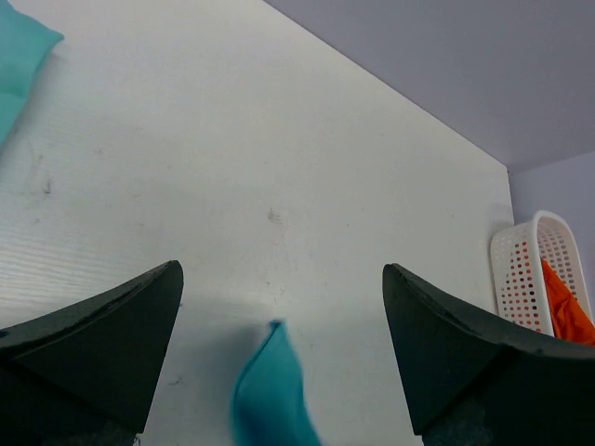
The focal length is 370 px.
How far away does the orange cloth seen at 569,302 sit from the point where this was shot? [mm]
Looks like 698 millimetres.

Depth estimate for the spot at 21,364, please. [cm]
The camera is 6.3 centimetres from the spot at 21,364.

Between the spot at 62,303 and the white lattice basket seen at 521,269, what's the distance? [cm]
approx 63.7 centimetres

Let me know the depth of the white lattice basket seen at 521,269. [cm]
It's 59.8 centimetres away.

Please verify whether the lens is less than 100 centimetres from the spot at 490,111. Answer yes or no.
yes

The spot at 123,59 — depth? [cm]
Around 30.2 centimetres.

